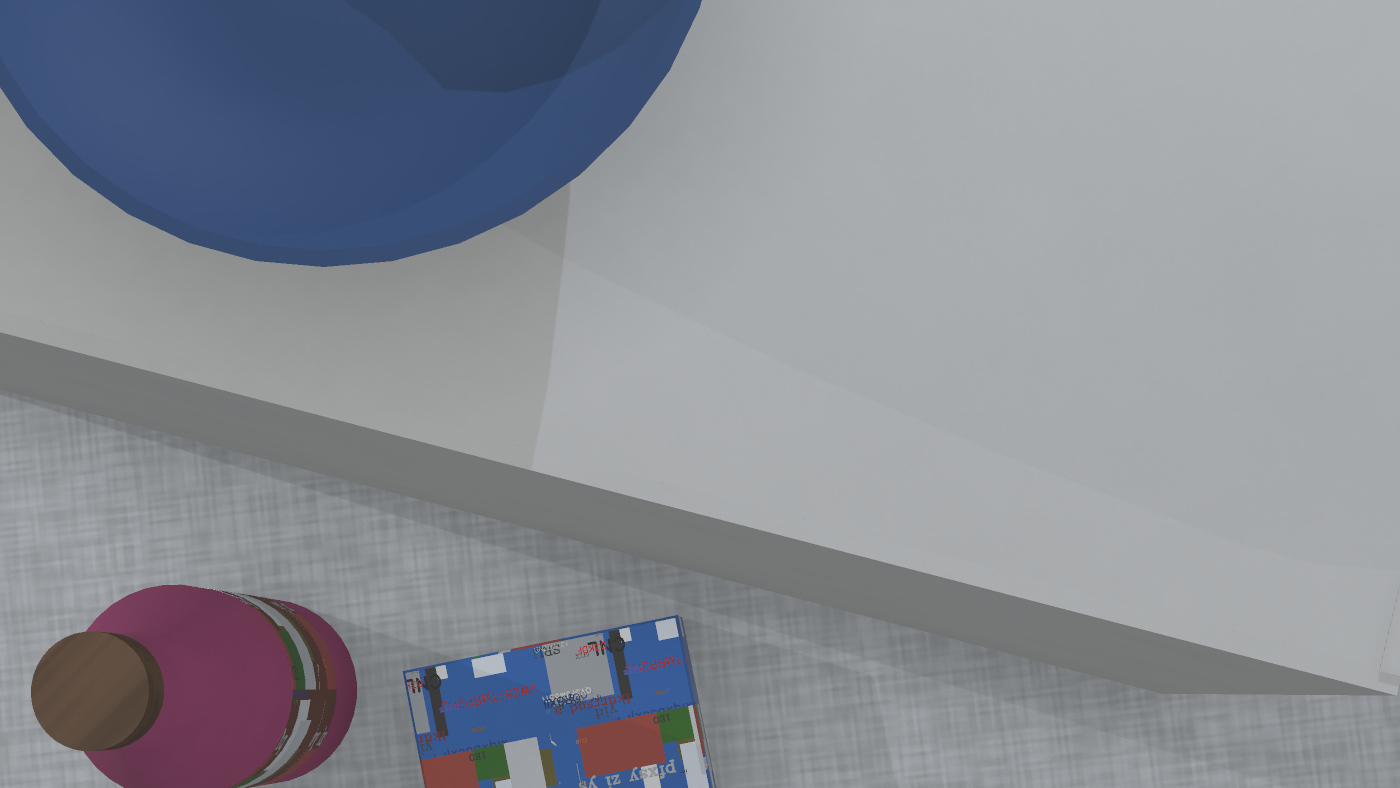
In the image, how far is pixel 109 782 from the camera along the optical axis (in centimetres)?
99.8

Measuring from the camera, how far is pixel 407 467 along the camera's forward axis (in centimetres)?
73.0

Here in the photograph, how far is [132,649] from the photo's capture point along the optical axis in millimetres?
769

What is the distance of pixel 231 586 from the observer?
1002mm

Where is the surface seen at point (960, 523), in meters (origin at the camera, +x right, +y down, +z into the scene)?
(0.048, 0.024, 0.565)

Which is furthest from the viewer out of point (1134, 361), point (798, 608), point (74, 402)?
point (798, 608)

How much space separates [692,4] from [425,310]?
0.078 metres

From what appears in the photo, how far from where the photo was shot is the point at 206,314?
0.576m

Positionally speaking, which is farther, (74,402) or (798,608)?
(798,608)

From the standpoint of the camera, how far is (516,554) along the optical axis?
998 mm

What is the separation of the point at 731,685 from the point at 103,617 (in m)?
0.224

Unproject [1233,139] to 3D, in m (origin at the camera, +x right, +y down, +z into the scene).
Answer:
(0.099, -0.047, 0.570)

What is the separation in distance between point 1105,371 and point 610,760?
0.425m

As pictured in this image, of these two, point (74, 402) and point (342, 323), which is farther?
point (74, 402)

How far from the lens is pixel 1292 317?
0.566 meters

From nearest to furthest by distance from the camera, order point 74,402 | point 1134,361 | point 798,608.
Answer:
point 1134,361, point 74,402, point 798,608

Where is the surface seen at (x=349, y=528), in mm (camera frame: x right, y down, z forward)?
(-115, 44, 1002)

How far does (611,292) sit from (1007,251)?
0.074 meters

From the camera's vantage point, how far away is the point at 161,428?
96.4cm

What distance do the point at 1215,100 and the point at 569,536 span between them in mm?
434

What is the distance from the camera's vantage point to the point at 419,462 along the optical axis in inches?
26.67

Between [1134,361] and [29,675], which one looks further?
[29,675]

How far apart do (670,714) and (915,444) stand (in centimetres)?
40.8
